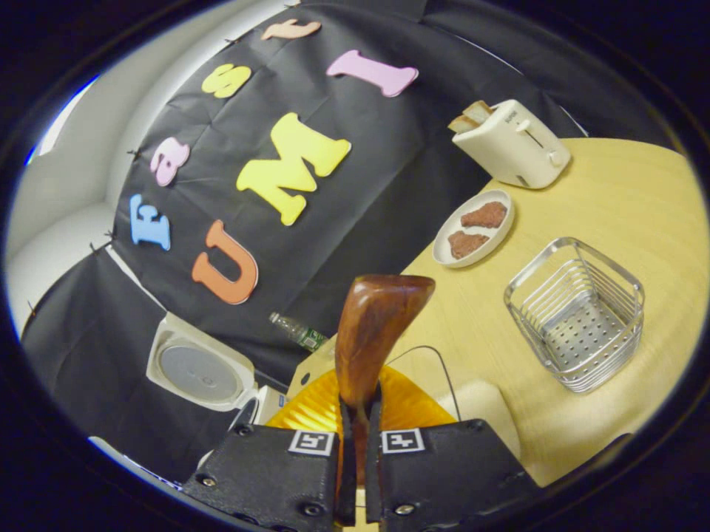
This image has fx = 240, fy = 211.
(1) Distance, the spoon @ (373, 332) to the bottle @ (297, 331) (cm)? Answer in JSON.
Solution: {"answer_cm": 56.5}
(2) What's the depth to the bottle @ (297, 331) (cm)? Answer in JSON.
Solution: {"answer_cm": 59.6}
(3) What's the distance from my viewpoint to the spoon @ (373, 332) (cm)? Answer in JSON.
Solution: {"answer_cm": 8.1}
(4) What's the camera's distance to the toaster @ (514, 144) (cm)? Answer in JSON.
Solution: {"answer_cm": 25.6}
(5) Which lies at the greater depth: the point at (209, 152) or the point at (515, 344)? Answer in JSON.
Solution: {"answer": "point at (209, 152)"}
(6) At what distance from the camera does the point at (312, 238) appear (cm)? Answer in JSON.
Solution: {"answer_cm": 76.0}
